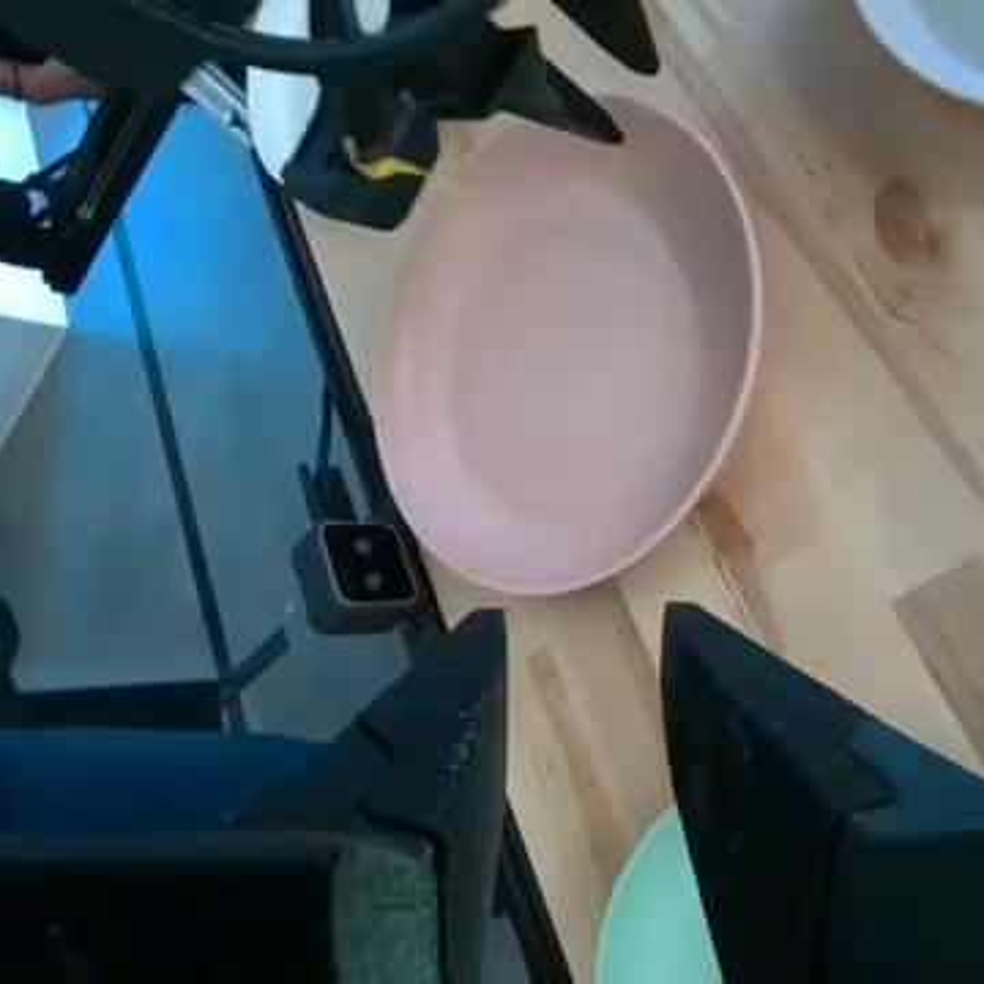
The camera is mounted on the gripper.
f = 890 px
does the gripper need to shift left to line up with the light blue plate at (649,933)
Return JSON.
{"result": false}
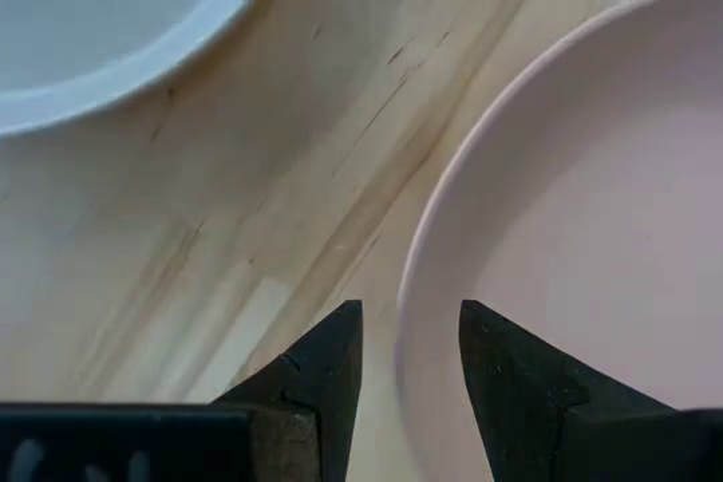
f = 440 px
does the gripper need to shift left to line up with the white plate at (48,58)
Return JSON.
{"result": true}
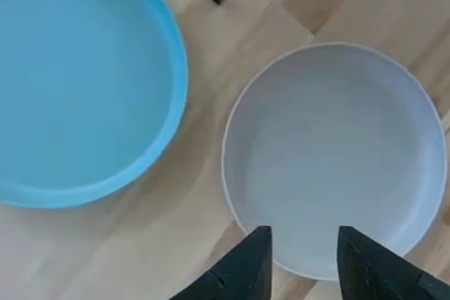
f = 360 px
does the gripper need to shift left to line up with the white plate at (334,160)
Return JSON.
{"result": false}
